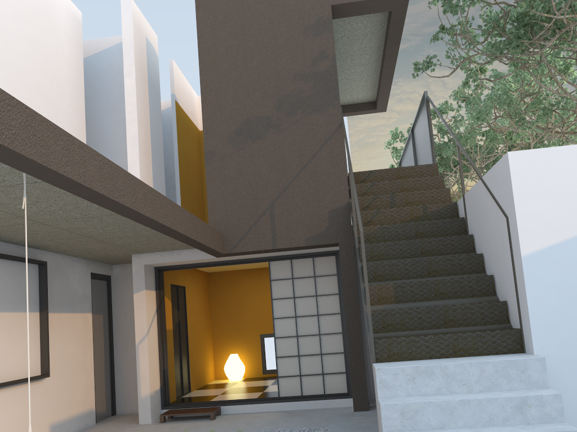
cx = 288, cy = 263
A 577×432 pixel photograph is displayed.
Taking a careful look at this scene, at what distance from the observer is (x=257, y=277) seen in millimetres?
9555

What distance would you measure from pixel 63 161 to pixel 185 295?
221 inches

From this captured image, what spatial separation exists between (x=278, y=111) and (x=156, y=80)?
2571mm

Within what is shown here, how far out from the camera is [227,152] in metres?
6.23

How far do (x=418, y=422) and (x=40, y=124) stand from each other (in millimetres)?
2836

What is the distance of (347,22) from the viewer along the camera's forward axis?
275 inches

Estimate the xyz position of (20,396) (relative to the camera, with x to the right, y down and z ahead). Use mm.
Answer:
(-2751, 1374, 5097)

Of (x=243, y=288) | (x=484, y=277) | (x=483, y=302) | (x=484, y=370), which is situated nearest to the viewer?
(x=484, y=370)

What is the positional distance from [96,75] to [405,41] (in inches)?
552

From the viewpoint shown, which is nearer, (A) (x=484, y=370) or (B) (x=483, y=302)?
(A) (x=484, y=370)

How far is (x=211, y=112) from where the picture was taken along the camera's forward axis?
6.31 m

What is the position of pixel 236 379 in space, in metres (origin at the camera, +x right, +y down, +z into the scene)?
(-0.95, 2.13, 9.08)

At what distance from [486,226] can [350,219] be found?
1857 millimetres

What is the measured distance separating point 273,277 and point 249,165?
5.13ft

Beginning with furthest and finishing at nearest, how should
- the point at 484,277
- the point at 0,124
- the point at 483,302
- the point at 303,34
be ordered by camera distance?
the point at 303,34 > the point at 484,277 > the point at 483,302 > the point at 0,124

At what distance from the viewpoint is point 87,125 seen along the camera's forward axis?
25.3 ft

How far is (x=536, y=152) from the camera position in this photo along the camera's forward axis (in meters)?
3.72

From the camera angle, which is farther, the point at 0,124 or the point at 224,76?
the point at 224,76

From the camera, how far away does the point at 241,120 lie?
6.25 metres

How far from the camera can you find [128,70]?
684 centimetres

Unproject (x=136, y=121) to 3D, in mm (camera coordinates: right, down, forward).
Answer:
(-2059, -1917, 6746)

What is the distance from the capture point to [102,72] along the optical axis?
778cm

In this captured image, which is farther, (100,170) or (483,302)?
(483,302)
